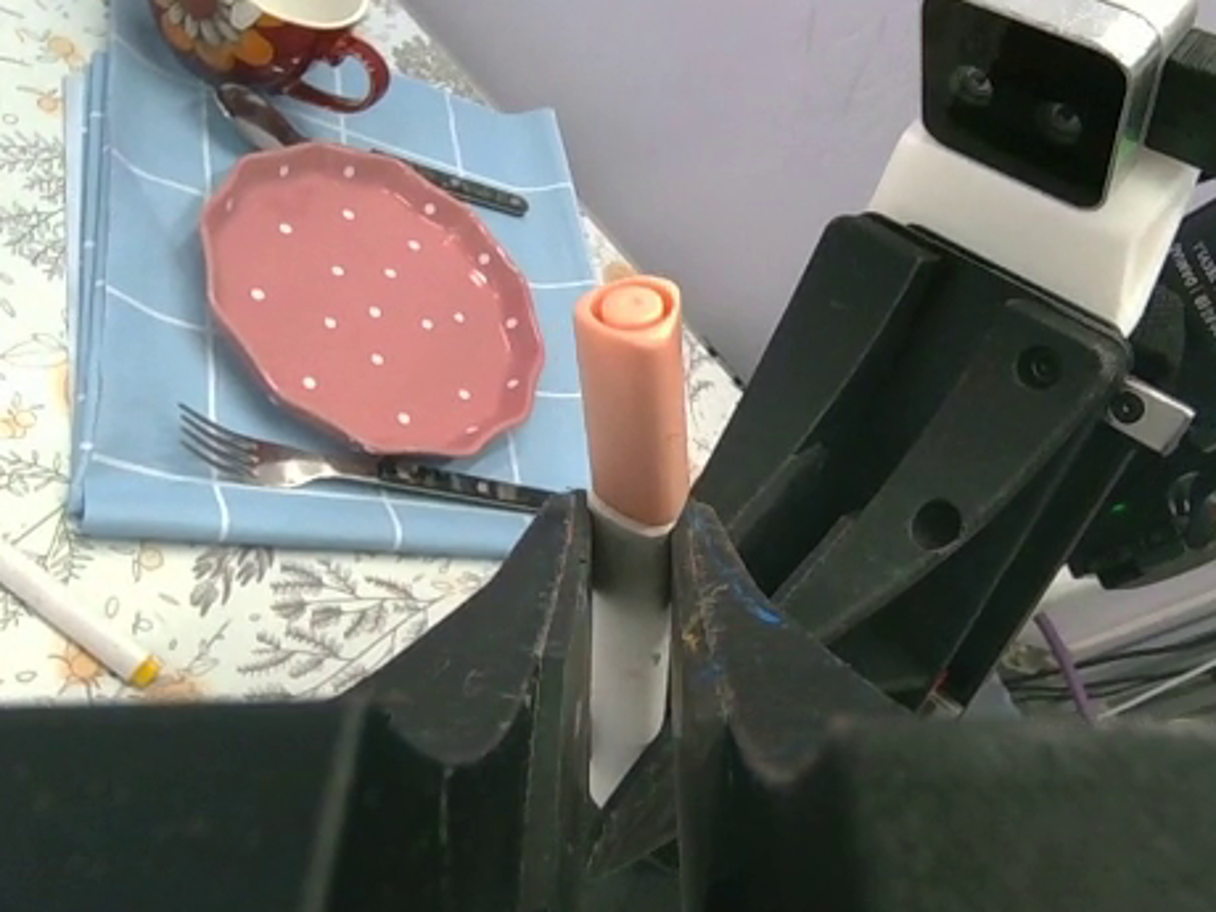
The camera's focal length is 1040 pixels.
Can I get the width of the orange-pink pen cap at pixel column 627, row 323? No need to be exact.
1 cm
How far does the camera sit from the blue napkin at pixel column 152, row 141? No need to be exact.
52 cm
What's the range from the camera to the orange-pink pen cap at pixel column 627, row 323? No need to be exact.
12 cm
